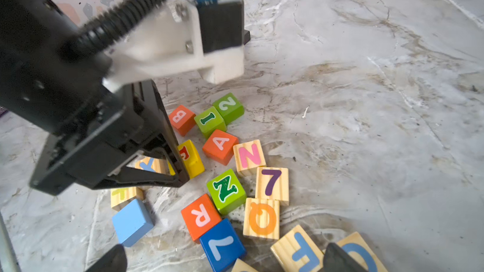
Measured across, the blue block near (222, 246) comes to 29 mm.
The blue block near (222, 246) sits 163 mm from the camera.
